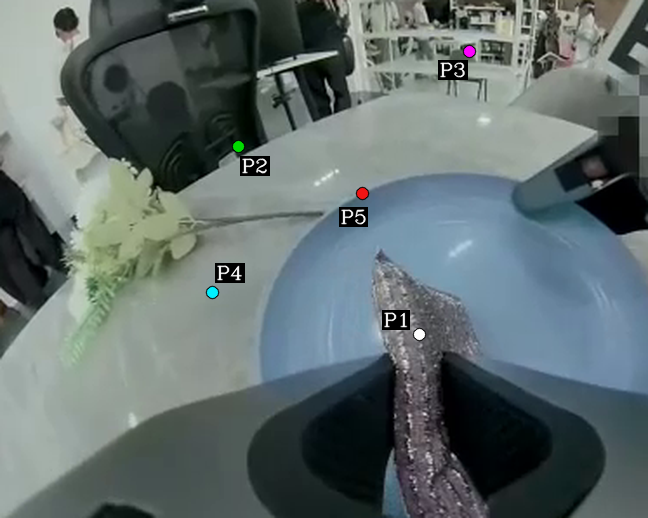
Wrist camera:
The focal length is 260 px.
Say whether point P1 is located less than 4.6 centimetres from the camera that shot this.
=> No
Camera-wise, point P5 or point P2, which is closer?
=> Point P5
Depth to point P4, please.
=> 24.6 centimetres
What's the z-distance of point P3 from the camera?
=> 224.7 centimetres
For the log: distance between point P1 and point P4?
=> 21.2 centimetres
